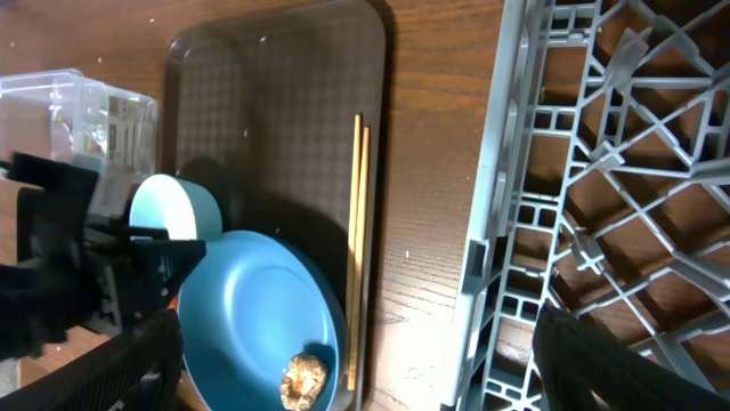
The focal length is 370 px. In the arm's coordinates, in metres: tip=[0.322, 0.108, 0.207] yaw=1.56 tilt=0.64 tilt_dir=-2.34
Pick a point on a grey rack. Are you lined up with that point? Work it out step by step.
Grey rack: pixel (516, 125)
Going straight down, the gripper lands at: (466, 267)
Error right in the picture ~ 0.021 m
Error up in the picture ~ 0.081 m
Picture right, in the arm's axes = (cos(yaw), sin(yaw)) = (cos(1.56), sin(1.56)) = (0.011, 1.000)
Picture up, in the arm's axes = (-sin(yaw), cos(yaw)) = (-1.000, 0.011)
Move = error right * picture right + error up * picture up = 0.021 * (0.011, 1.000) + 0.081 * (-1.000, 0.011) = (-0.081, 0.022) m
Goal = tip + move = (0.322, 0.108) + (-0.081, 0.022) = (0.241, 0.130) m
Length of the move = sqrt((-0.081)**2 + 0.022**2) = 0.084 m
Lined up (within 0.02 m)? 0.084 >= 0.02, so no
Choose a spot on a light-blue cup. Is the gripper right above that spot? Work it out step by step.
Light-blue cup: pixel (173, 204)
Going straight down, the gripper lands at: (466, 267)
Error right in the picture ~ -0.361 m
Error up in the picture ~ 0.029 m
Picture right, in the arm's axes = (cos(yaw), sin(yaw)) = (cos(1.56), sin(1.56)) = (0.011, 1.000)
Picture up, in the arm's axes = (-sin(yaw), cos(yaw)) = (-1.000, 0.011)
Move = error right * picture right + error up * picture up = -0.361 * (0.011, 1.000) + 0.029 * (-1.000, 0.011) = (-0.033, -0.361) m
Goal = tip + move = (0.322, 0.108) + (-0.033, -0.361) = (0.289, -0.253) m
Length of the move = sqrt((-0.033)**2 + (-0.361)**2) = 0.363 m
Lined up (within 0.02 m)? 0.363 >= 0.02, so no
